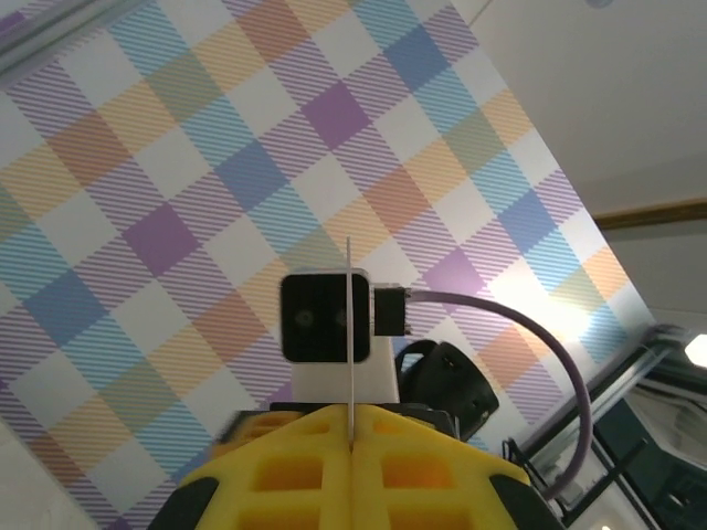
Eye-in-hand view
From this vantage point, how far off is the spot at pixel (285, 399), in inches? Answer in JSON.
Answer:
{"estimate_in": 28.3}
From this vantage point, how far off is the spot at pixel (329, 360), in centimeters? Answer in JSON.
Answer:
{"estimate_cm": 19.5}
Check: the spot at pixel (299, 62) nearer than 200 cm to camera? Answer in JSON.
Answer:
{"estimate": true}
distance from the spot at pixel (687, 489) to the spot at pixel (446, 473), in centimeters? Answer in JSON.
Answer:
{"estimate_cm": 510.6}
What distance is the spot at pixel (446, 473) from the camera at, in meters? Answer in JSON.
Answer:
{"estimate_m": 0.068}
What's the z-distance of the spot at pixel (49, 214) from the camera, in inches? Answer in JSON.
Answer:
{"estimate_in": 25.9}
